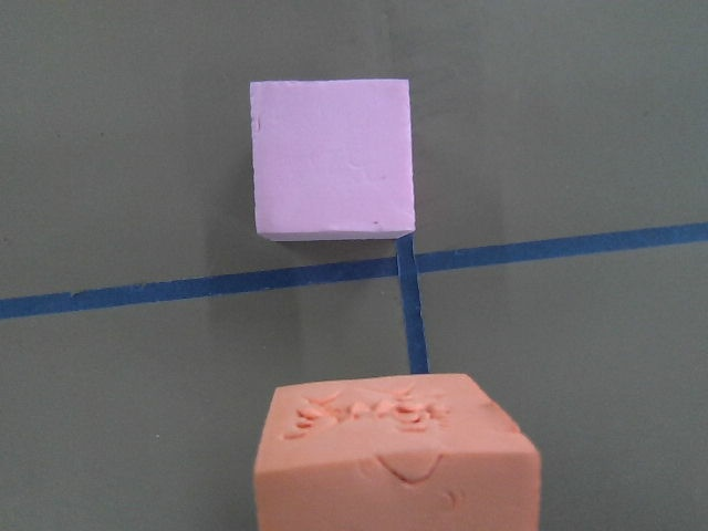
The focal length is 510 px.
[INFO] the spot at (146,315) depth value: 0.25 m.
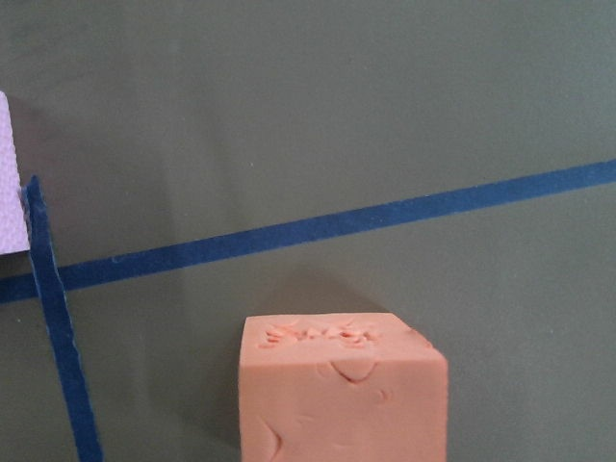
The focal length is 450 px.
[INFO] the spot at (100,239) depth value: 0.18 m.
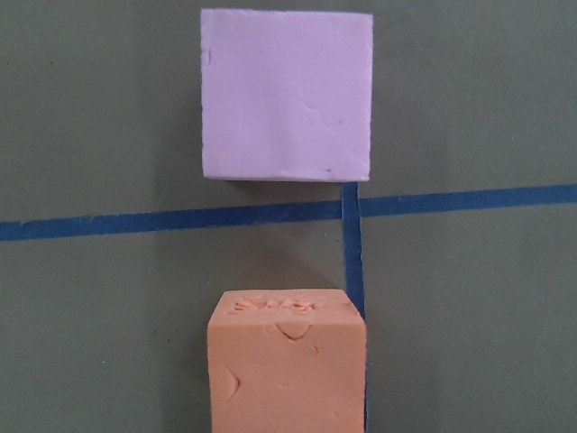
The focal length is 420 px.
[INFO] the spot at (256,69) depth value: 0.15 m.
